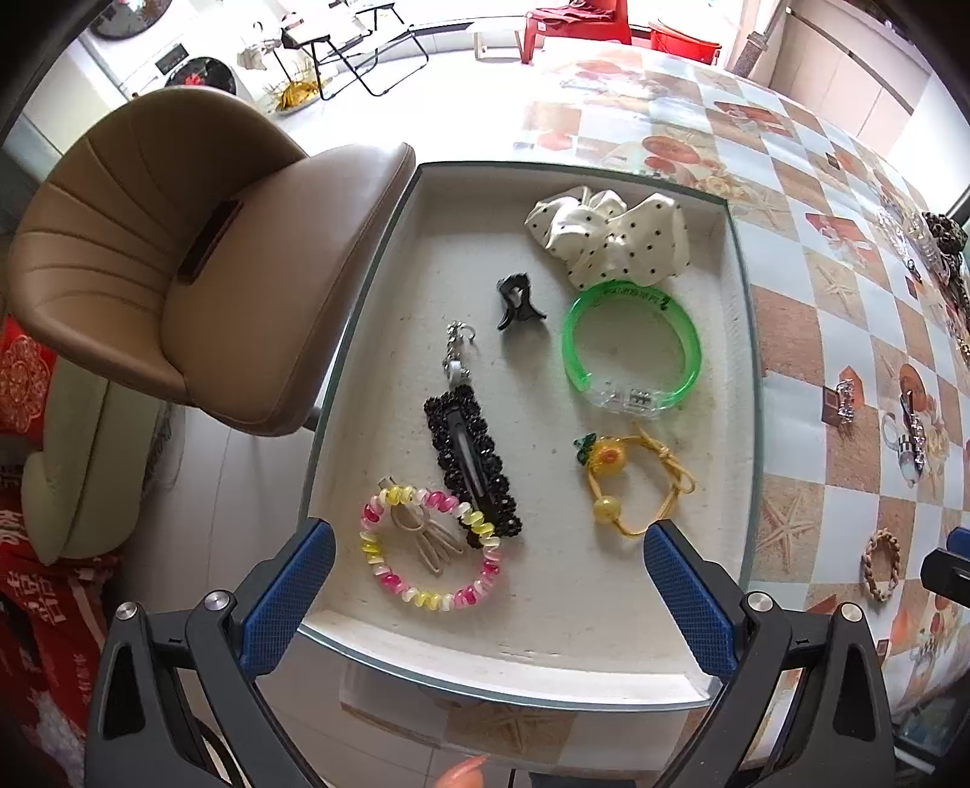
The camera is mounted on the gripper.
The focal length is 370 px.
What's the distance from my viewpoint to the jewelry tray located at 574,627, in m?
~0.161 metres.
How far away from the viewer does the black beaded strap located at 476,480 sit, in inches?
~6.9 inches.
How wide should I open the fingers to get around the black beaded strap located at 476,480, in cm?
~2.8 centimetres.
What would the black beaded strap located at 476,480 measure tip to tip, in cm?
~6.9 centimetres.
